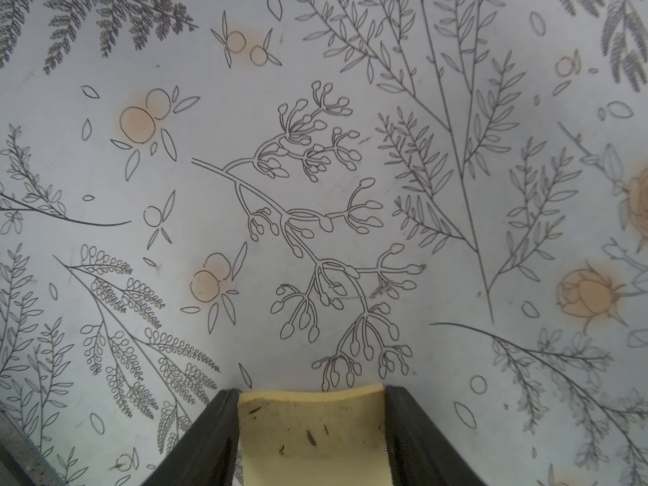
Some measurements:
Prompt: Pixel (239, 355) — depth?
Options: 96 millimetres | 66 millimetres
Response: 96 millimetres

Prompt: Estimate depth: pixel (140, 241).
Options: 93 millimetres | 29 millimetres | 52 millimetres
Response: 93 millimetres

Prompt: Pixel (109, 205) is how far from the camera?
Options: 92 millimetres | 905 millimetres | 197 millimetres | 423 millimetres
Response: 92 millimetres

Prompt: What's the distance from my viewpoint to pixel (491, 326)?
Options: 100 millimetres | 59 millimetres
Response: 100 millimetres

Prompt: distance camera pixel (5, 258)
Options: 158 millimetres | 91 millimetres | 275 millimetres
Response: 91 millimetres

